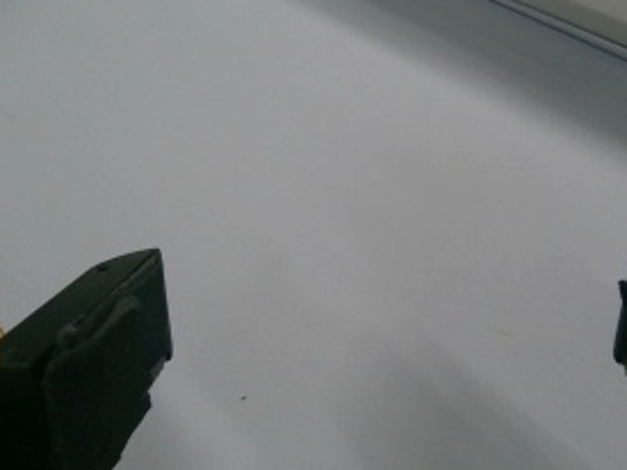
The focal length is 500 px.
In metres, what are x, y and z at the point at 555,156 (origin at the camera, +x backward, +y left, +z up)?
(-0.180, -0.091, 0.030)

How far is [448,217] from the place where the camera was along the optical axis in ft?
0.561

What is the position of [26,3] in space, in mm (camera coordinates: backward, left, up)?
(-290, 160, 130)

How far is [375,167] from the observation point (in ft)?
0.619

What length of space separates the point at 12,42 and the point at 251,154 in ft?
0.532

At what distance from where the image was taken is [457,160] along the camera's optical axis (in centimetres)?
18.5

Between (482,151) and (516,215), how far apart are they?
0.104 feet

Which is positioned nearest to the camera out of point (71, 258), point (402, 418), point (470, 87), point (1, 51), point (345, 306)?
point (402, 418)

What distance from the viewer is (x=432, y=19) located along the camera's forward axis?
23.9 centimetres

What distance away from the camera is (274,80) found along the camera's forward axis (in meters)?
0.226

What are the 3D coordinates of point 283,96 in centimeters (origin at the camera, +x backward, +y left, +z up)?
(-21.9, 1.2, 6.0)

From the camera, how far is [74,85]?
0.792ft

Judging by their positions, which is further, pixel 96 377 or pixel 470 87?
pixel 470 87

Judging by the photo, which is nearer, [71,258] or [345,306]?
[345,306]

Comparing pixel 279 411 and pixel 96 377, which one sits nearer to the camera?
pixel 96 377

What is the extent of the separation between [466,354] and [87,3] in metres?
0.274

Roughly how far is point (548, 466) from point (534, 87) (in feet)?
0.489

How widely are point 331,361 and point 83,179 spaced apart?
128 mm

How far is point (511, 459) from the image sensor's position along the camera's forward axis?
125 millimetres

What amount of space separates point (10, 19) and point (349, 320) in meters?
0.260

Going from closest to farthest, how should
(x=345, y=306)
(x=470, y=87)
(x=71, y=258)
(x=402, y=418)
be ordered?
1. (x=402, y=418)
2. (x=345, y=306)
3. (x=71, y=258)
4. (x=470, y=87)

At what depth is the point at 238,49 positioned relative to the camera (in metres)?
0.244

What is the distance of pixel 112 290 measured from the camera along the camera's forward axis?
79 millimetres
